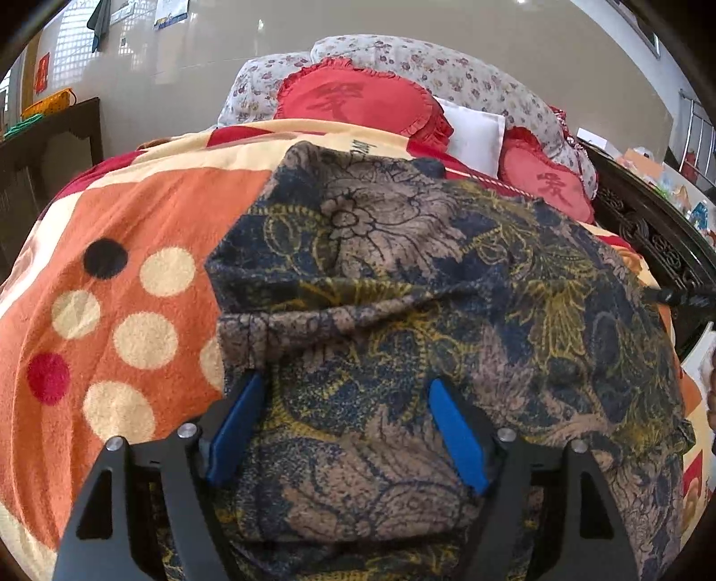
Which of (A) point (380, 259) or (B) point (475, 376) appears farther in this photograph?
(A) point (380, 259)

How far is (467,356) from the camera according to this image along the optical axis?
113mm

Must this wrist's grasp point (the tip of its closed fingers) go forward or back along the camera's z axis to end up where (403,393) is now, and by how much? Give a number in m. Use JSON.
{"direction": "back", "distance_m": 0.030}

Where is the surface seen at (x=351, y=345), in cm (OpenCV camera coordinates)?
(0.2, 1.6, 10.9)

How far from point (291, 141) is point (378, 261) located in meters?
0.169

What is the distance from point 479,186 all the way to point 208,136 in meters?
0.318

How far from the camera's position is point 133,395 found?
0.291 ft

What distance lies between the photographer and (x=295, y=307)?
10.5 centimetres

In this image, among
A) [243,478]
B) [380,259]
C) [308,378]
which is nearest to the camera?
[243,478]

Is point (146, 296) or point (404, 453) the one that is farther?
point (146, 296)

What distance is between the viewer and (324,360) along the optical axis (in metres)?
0.106

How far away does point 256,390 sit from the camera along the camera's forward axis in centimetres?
9.5

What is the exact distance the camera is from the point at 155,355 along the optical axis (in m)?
0.103

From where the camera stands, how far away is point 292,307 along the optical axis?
10.4cm

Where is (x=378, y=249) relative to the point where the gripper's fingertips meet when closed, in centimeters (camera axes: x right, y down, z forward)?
(1.6, -6.2, 0.4)

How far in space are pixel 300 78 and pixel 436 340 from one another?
2.470 ft

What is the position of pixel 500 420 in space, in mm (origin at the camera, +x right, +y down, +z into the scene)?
(68, 51, 100)

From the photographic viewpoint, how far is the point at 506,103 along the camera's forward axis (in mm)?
573

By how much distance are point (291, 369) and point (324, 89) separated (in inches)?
25.49

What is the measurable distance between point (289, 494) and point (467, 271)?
0.132m

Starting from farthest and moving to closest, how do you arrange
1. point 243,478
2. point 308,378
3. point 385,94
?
point 385,94, point 308,378, point 243,478

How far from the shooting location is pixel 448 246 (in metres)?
0.143

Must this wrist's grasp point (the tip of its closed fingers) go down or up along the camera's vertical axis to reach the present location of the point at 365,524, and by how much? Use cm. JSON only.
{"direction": "down", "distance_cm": 3.9}

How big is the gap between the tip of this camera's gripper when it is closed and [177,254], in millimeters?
114

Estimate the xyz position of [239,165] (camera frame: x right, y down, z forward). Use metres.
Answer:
(-0.082, -0.107, 0.179)
